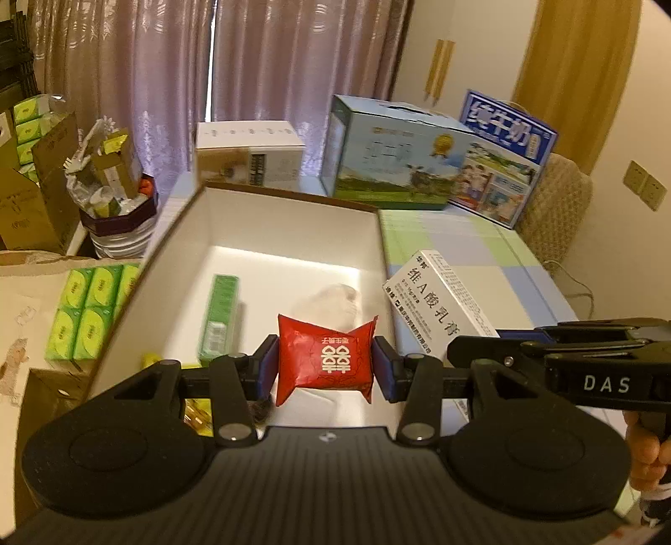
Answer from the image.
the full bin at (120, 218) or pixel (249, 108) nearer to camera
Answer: The full bin at (120, 218).
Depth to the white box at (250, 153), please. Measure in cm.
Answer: Estimated at 44.9 centimeters.
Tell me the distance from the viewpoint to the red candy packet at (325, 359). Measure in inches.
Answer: About 5.4 inches.
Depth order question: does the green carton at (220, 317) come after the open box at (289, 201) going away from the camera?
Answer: no
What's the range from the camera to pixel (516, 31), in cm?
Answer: Maybe 49.7 centimeters.
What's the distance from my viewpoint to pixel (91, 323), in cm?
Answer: Roughly 48.0 centimeters from the viewpoint.
